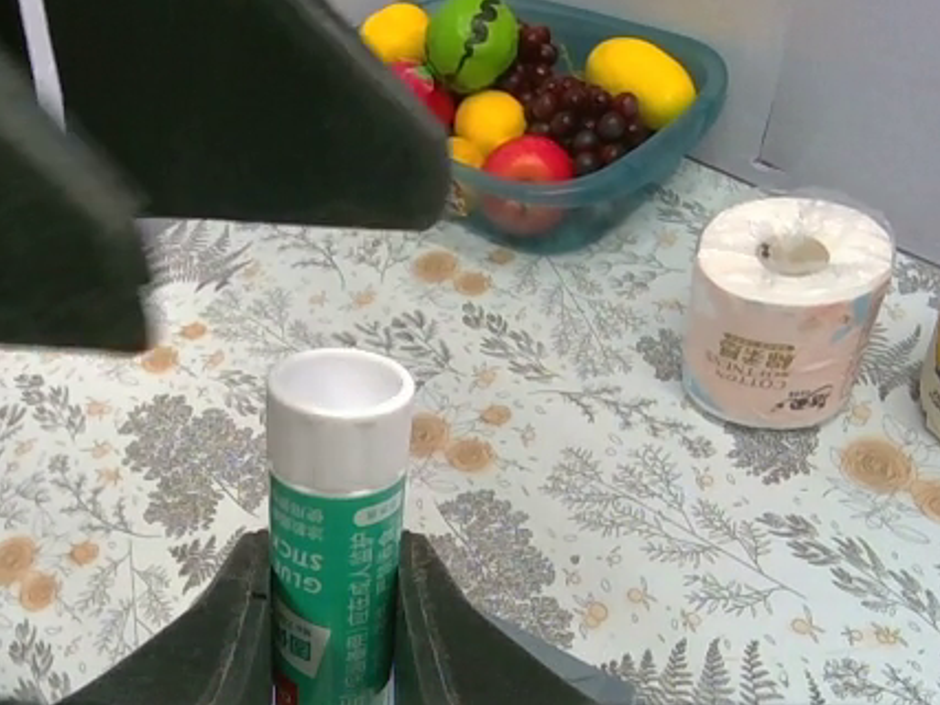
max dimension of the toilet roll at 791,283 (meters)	0.142
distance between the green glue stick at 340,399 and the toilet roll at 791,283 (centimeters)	45.9
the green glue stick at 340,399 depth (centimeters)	10.9
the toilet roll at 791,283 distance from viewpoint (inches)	19.1
